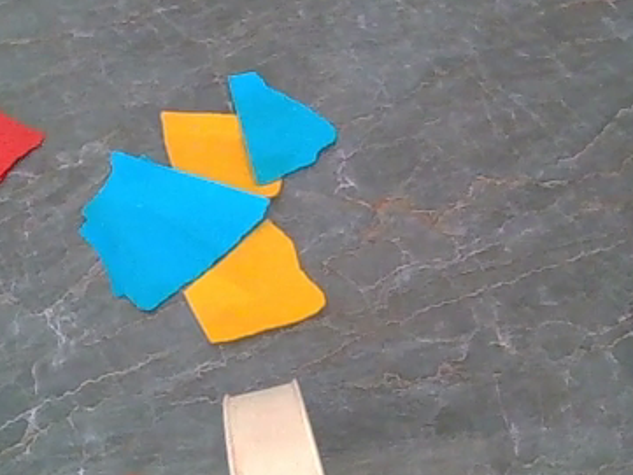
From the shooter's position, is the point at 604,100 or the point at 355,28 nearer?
the point at 604,100

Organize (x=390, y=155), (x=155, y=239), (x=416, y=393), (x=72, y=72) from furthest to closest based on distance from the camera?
(x=72, y=72) → (x=390, y=155) → (x=155, y=239) → (x=416, y=393)

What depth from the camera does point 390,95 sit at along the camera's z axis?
352mm

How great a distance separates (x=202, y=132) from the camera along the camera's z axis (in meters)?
0.34

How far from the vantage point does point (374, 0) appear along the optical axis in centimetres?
38.7

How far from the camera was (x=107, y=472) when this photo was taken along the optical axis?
256mm

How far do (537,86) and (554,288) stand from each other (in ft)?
0.38

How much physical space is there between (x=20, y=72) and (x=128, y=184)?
0.10m

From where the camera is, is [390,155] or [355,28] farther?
[355,28]

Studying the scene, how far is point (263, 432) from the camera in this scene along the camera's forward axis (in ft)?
0.56

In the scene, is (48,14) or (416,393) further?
(48,14)

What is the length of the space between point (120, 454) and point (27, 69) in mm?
210

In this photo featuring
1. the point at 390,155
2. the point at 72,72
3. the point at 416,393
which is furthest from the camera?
the point at 72,72

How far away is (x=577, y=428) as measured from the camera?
10.47 inches

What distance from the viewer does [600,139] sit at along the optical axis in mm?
340

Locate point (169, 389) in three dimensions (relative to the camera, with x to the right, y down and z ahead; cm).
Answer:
(-5.9, 6.1, 27.2)

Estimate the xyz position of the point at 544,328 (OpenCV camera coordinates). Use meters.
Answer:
(0.097, 0.039, 0.288)

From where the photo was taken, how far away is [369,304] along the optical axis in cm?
29.3

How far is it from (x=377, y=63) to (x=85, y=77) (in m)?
0.15

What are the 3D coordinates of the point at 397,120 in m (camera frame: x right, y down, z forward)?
(0.040, -0.058, 0.344)

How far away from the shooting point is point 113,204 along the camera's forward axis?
31.5cm

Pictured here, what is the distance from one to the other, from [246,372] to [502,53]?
0.717 feet
